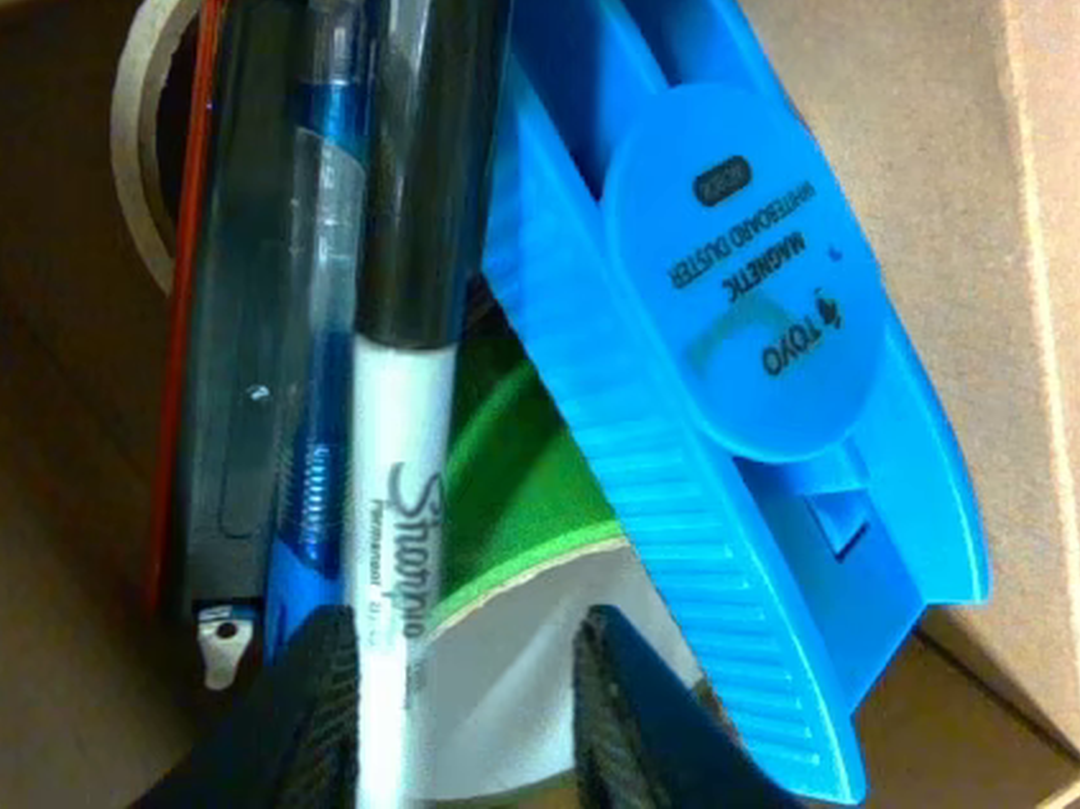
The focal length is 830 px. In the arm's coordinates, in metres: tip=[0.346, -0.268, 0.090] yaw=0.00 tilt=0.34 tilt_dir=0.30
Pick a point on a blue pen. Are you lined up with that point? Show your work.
Blue pen: pixel (305, 557)
Spot straight below the gripper: (435, 569)
Error right in the picture ≈ -0.015 m
Error up in the picture ≈ -0.003 m
Picture right, in the arm's axes = (cos(yaw), sin(yaw)) = (cos(0.00), sin(0.00)) = (1.000, 0.000)
Picture up, in the arm's axes = (-sin(yaw), cos(yaw)) = (0.000, 1.000)
Move = error right × picture right + error up × picture up = -0.015 × (1.000, 0.000) + (-0.003) × (0.000, 1.000) = (-0.015, -0.003) m
Target = tip + move = (0.346, -0.268) + (-0.015, -0.003) = (0.331, -0.271) m
Distance to move = √((-0.015)² + (-0.003)²) = 0.015 m
Lined up (within 0.02 m)? 0.015 < 0.02, so yes
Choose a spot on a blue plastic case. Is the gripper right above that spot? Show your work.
Blue plastic case: pixel (677, 261)
Spot straight below the gripper: (435, 569)
Error right in the picture ≈ 0.033 m
Error up in the picture ≈ 0.039 m
Picture right, in the arm's axes = (cos(yaw), sin(yaw)) = (cos(0.00), sin(0.00)) = (1.000, 0.000)
Picture up, in the arm's axes = (-sin(yaw), cos(yaw)) = (0.000, 1.000)
Move = error right × picture right + error up × picture up = 0.033 × (1.000, 0.000) + 0.039 × (0.000, 1.000) = (0.033, 0.039) m
Target = tip + move = (0.346, -0.268) + (0.033, 0.039) = (0.379, -0.229) m
Distance to move = √(0.033² + 0.039²) = 0.051 m
Lined up (within 0.02 m)? 0.051 ≥ 0.02, so no
